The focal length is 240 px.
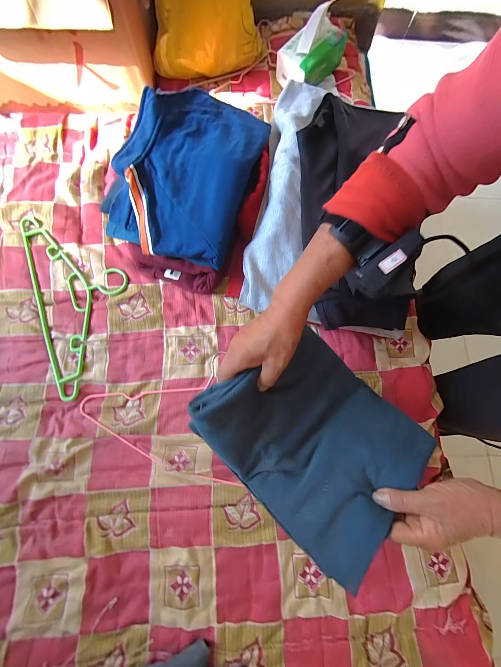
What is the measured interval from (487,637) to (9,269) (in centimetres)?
103.1

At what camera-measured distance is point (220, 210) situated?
1.328 ft

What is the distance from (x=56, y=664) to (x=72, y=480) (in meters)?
0.238

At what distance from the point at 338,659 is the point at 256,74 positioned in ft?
3.916

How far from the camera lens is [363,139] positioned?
0.484 meters

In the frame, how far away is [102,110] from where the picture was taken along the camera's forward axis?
57.0 cm

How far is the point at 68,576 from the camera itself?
14.71 inches

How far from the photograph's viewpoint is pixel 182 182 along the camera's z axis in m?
0.418

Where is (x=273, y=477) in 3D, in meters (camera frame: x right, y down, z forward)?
(0.029, 0.186, 0.308)

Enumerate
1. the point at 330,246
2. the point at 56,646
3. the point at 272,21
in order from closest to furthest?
the point at 330,246 → the point at 56,646 → the point at 272,21

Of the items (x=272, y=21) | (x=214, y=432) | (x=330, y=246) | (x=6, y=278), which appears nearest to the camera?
(x=330, y=246)

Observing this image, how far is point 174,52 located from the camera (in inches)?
21.61

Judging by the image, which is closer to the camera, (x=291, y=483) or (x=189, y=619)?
(x=291, y=483)

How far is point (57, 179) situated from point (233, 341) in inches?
22.62

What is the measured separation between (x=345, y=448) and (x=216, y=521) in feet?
0.837

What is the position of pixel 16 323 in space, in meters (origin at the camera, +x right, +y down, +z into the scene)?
(-0.440, -0.019, 0.450)

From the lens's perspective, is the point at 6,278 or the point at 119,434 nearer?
the point at 119,434

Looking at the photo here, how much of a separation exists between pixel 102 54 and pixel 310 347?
69.6cm

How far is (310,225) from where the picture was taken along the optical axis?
1.421 feet

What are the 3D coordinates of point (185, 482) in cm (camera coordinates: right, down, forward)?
(-11.2, 25.6, 40.9)

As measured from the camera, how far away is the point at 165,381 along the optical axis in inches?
17.59

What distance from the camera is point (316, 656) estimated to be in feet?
1.168

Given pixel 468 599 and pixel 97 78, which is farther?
pixel 97 78
